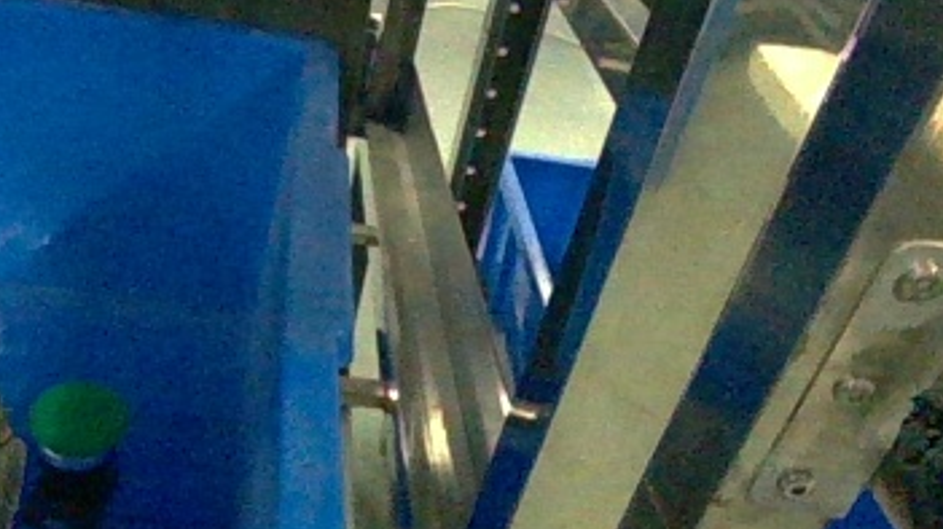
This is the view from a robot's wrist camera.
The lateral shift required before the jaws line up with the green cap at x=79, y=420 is 12.0 centimetres to the left.
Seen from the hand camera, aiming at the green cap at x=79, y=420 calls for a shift down.
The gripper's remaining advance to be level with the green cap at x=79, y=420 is 23.0 centimetres.
